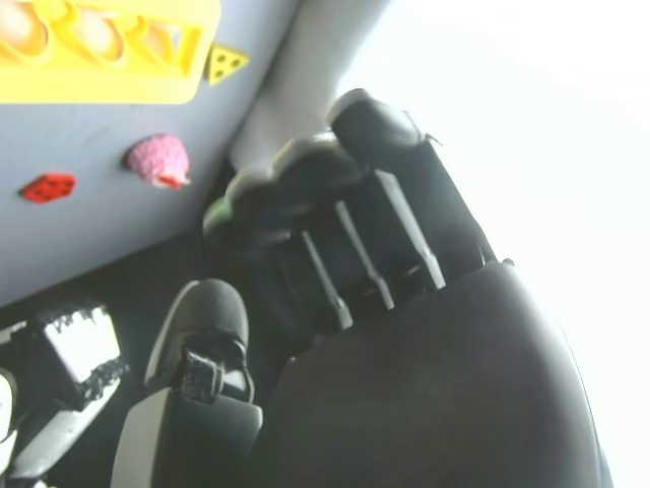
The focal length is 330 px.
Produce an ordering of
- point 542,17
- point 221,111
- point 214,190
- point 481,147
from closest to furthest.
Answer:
point 542,17 → point 481,147 → point 221,111 → point 214,190

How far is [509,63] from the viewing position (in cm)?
29.6

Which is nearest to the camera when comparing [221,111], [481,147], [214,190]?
[481,147]

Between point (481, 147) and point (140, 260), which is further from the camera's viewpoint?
point (140, 260)

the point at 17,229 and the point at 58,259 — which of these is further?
the point at 58,259

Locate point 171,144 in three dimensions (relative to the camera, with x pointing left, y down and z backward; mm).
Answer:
(235, -153, -445)

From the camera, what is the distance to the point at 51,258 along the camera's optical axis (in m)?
0.551

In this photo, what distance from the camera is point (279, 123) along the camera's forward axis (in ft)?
1.630

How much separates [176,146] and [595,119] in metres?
0.475

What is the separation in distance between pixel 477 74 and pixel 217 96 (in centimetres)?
32.4

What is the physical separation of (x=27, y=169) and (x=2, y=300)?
381 millimetres

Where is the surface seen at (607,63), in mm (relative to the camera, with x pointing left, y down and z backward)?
(-205, -154, -258)

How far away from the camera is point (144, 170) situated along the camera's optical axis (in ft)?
1.436

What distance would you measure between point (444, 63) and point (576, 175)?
167 millimetres

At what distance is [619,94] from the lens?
264 millimetres

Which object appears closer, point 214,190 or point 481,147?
point 481,147

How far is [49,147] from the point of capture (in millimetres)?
350

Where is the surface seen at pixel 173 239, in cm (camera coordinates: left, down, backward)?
(42.3, -4.8, -81.0)

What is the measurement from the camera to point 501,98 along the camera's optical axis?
1.042 feet

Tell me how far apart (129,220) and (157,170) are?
22.5 centimetres

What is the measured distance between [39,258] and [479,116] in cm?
67.2

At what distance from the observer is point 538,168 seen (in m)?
0.335

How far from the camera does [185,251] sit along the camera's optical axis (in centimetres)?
81.4
